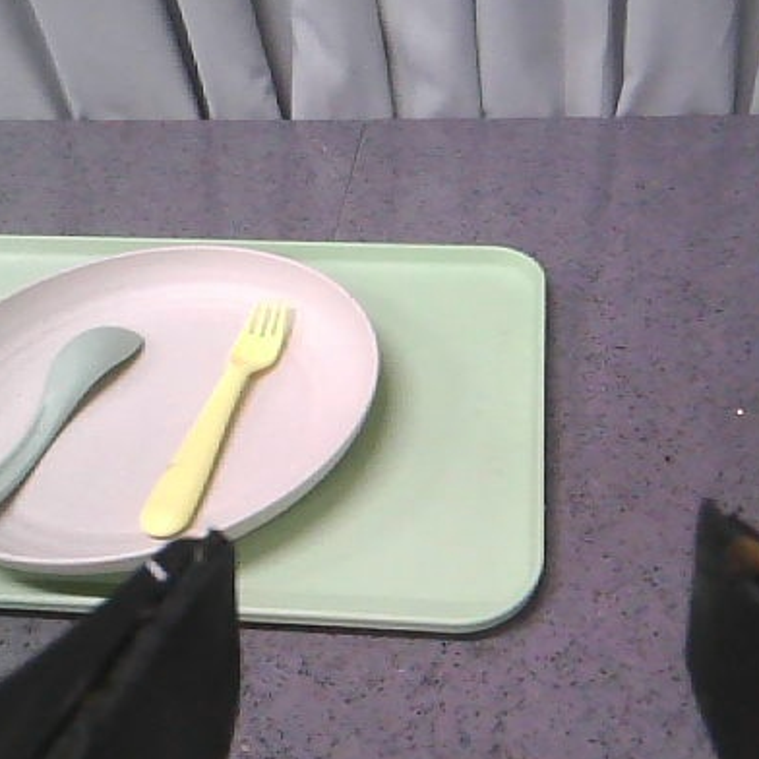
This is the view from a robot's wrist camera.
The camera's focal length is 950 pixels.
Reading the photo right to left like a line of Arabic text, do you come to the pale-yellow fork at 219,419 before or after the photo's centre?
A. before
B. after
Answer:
B. after
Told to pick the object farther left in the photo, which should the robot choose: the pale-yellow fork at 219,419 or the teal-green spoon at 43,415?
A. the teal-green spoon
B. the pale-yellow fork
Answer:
A. the teal-green spoon
